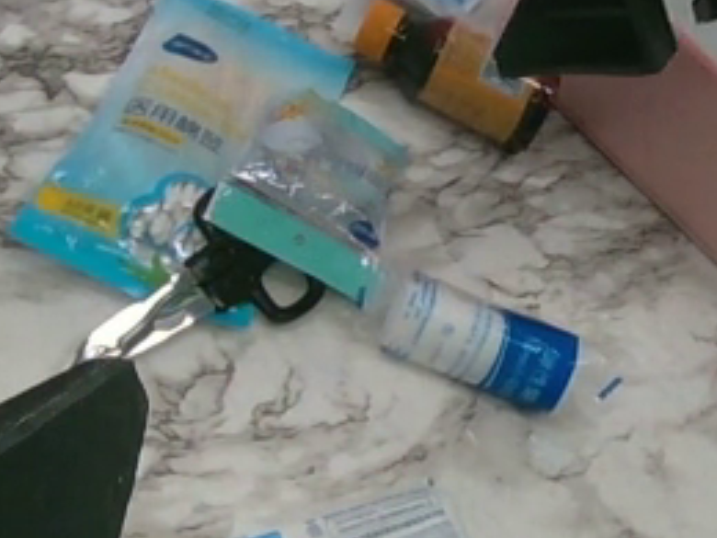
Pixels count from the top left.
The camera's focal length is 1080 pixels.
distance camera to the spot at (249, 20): 53 centimeters
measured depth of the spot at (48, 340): 40 centimeters
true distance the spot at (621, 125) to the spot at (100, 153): 26 centimeters
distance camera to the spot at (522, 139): 53 centimeters
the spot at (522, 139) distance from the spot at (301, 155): 13 centimeters
